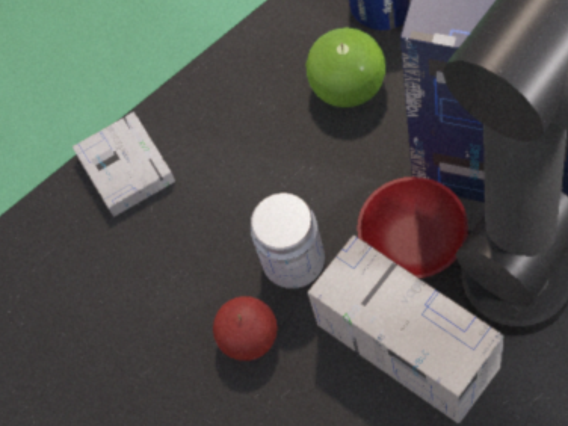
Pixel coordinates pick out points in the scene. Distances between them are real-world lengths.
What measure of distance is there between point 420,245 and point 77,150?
0.364 metres

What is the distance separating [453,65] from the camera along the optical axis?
35.11 inches

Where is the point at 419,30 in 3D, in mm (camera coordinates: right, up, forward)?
(109, 147, 1087)

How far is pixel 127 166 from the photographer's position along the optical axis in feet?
4.504

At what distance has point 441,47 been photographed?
1.083 metres

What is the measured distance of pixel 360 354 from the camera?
128.5 centimetres

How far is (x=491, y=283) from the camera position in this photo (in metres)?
1.198

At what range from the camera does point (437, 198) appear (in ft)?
4.343

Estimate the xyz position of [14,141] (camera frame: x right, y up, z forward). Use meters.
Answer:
(-0.491, 0.131, 2.487)

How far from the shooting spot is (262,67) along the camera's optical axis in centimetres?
142.8

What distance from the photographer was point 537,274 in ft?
3.793

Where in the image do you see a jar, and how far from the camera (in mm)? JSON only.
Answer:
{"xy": [287, 240], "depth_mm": 1234}
